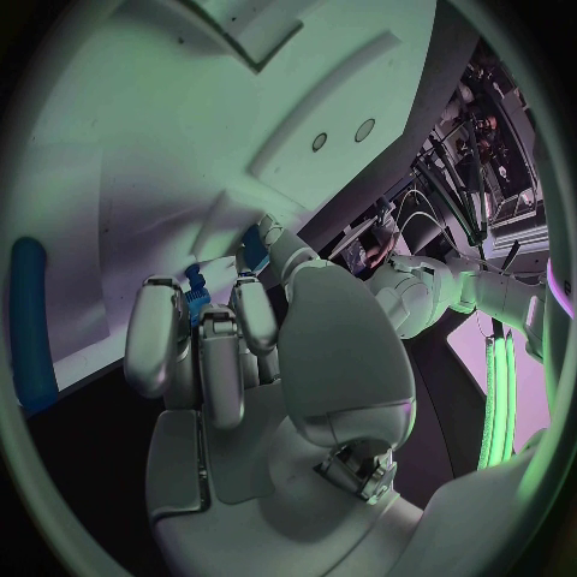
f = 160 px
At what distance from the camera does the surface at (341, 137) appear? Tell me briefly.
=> I'd estimate 0.093 metres.
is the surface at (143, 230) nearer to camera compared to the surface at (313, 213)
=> Yes.
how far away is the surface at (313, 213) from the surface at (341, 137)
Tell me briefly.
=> Approximately 0.118 metres.
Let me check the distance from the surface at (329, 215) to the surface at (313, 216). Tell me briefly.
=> Around 0.086 metres, point to point.
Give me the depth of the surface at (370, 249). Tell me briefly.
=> It's roughly 1.681 metres from the lens.
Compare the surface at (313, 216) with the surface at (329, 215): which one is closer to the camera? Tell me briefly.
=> That's the surface at (313, 216).
